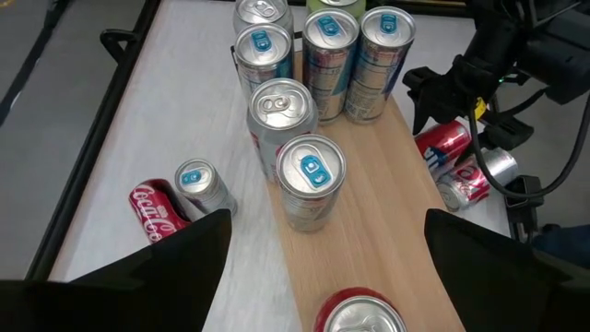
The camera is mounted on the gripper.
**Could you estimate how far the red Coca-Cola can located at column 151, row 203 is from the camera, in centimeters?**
43.3cm

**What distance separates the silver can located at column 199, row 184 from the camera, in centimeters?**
37.3cm

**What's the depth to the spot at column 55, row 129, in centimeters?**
152.2cm

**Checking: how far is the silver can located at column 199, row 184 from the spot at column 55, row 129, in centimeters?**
162.4cm

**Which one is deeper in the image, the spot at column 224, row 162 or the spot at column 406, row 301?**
the spot at column 224, row 162

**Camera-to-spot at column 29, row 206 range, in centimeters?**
137.4cm

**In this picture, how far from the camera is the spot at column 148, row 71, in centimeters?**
60.9cm

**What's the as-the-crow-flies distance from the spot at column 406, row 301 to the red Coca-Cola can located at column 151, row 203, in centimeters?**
35.9cm

